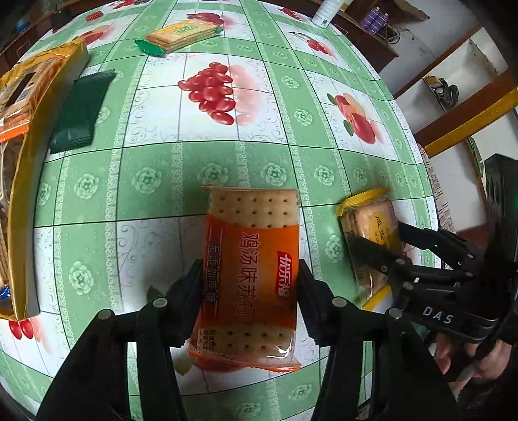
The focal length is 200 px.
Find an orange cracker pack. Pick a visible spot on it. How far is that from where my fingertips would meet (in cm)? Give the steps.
Where the fingertips would meet: at (249, 264), depth ~ 13.1 cm
Orange cracker pack: at (251, 259), depth ~ 10.2 cm
Forward = object depth - fingertip depth = 10.2 - 13.1 = -2.9 cm
Right of the fingertips ~ 0.1 cm
Down from the fingertips ~ -1.0 cm
Distance = sqrt(forward**2 + right**2 + down**2) = sqrt((-2.9)**2 + 0.1**2 + (-1.0)**2) = 3.1 cm
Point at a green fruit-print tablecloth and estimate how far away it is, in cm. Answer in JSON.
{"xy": [245, 145], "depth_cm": 15.2}
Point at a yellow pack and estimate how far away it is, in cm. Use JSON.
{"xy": [372, 217], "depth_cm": 14.6}
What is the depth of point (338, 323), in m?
0.064
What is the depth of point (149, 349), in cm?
4.8
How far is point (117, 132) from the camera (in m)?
0.123
